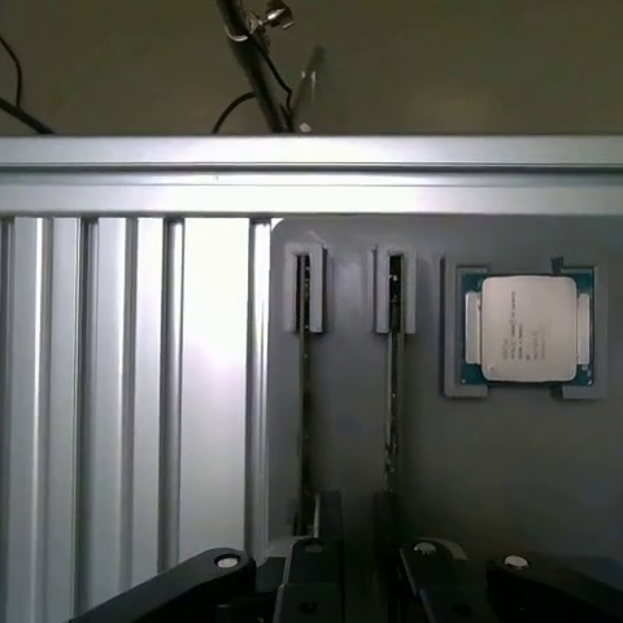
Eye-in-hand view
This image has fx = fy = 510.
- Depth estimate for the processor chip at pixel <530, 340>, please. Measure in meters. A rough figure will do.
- about 0.20 meters
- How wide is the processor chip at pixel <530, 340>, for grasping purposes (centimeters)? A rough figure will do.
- about 4 centimeters
